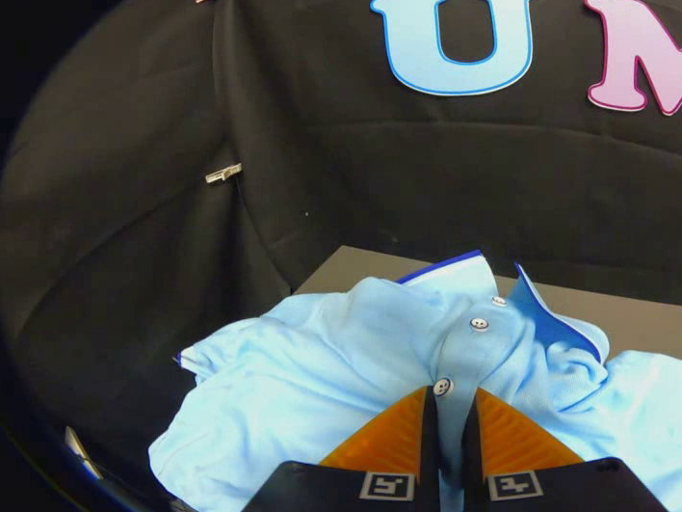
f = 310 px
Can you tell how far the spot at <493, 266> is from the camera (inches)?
roughly 30.3 inches
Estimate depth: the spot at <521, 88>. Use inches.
roughly 17.6 inches
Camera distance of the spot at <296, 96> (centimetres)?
roughly 73.2 centimetres
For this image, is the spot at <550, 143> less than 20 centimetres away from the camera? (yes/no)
no
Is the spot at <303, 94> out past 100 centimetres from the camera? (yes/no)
no
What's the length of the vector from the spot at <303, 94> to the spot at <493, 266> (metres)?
roughly 0.750 metres
